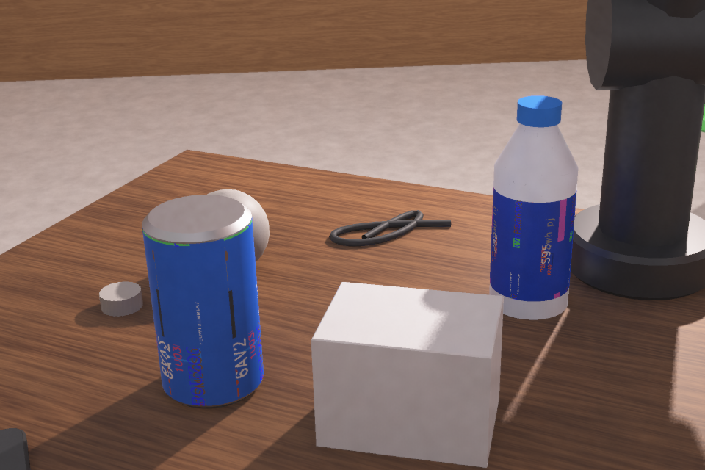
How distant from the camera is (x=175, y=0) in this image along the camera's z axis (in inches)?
146.15

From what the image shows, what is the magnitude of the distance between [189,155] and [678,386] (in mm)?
591

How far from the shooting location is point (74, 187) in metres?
2.780

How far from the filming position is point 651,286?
2.357 ft

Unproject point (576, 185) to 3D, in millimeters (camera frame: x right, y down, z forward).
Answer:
(156, -35, 680)

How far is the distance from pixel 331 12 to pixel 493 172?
1.271m

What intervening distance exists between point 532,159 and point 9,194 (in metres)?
2.348

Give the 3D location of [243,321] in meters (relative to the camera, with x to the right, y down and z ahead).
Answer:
(-0.067, 0.053, 0.598)

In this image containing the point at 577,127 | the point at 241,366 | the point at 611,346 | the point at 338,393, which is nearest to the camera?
the point at 338,393

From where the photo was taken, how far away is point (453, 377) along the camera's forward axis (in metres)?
0.534

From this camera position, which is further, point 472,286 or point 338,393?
point 472,286

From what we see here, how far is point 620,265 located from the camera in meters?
0.719

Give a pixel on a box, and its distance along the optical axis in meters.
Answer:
(408, 373), 0.540 meters

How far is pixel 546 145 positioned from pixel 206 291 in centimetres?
25.2

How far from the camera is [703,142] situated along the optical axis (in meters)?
2.986

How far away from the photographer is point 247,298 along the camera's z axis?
1.958ft

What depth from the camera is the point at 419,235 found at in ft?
2.760

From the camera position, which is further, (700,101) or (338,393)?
(700,101)
